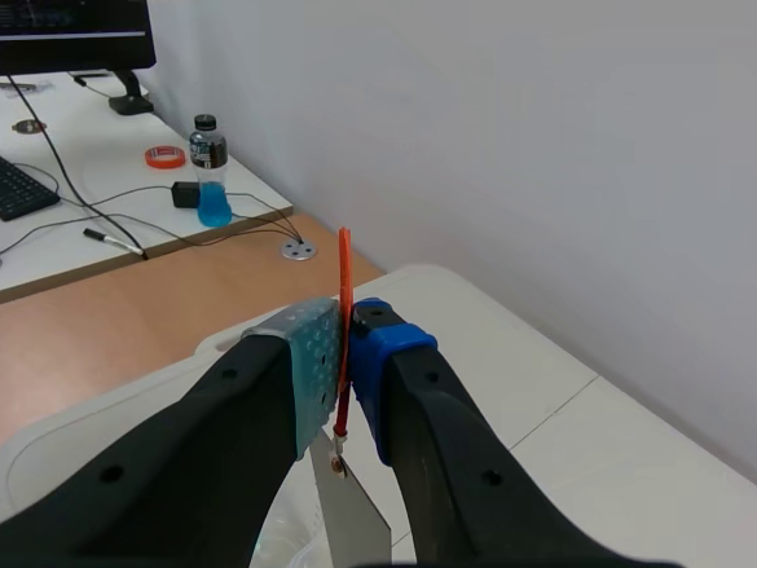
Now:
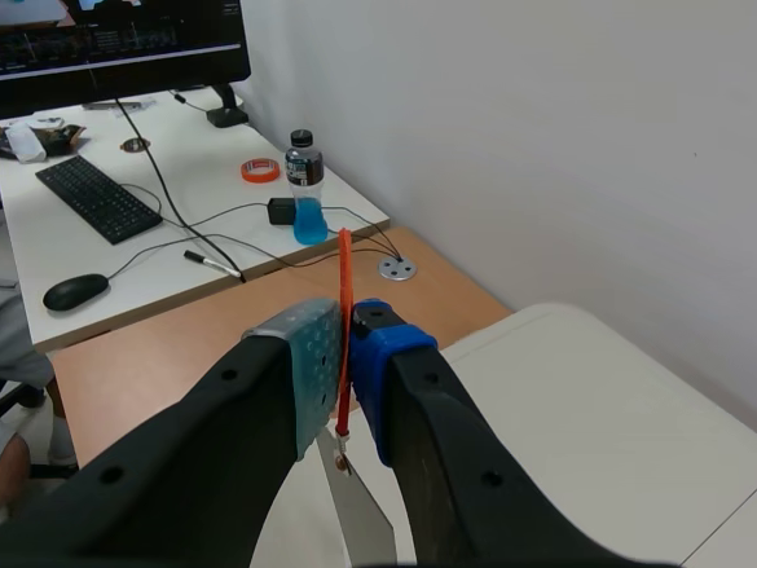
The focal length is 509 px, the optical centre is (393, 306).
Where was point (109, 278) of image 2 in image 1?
[0, 253]
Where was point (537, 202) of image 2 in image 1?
[419, 186]
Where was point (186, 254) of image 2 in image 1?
[86, 232]
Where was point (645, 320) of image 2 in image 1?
[508, 286]
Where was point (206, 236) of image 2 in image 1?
[108, 215]
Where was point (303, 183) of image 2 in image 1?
[207, 165]
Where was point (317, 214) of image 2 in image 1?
[222, 198]
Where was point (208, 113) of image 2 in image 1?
[111, 100]
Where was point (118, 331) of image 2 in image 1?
[11, 304]
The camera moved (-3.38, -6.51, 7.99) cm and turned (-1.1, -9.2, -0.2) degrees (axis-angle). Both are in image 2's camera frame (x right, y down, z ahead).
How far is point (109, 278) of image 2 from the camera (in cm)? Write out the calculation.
In image 1: (0, 253)
Lens distortion: too large to triangulate
Depth by eye ≈ 92.5 cm
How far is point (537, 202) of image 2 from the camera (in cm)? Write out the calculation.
In image 1: (419, 186)
Lens distortion: small
Corrected for the turn = (419, 186) rotated by (1.1, 9.2, 0.2) degrees = (503, 173)
Parallax in x = 503 - 537 = -34 px
Pixels from centre = 503 - 393 = 110 px
Depth = (focal length · move right - pixels from centre · move ahead) / parallax = (509 · (-3.38) - 110 · 7.99) / (-34) = (-1720.42 - 878.9) / (-34) = -2599.32 / (-34) = 76.5 cm
